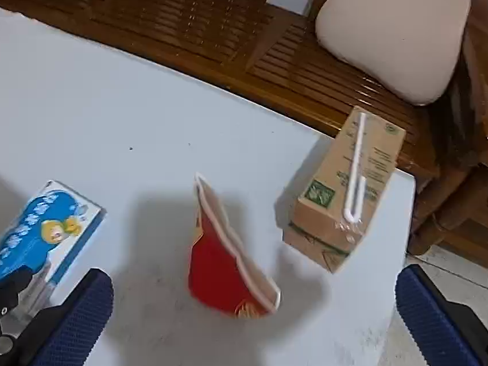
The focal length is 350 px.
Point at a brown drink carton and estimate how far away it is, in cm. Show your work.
Pixel: (344, 189)
Endpoints: (317, 168), (378, 207)
Apparent size = √((378 − 317)² + (207 − 168)²) = 72 px
Real size ≈ 5.4 cm
Depth = focal length × real size / apparent size = 350 × 5.4 / 72 = 26.3 cm
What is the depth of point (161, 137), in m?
0.355
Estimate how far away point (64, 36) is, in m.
0.436
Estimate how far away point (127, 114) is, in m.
0.366
